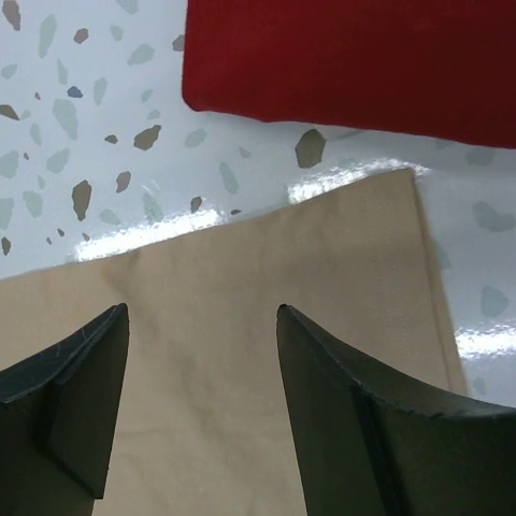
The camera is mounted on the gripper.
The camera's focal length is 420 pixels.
Straight-line range from the fingertips to the tan cloth at column 202, row 446: one hundred forty-one millimetres.
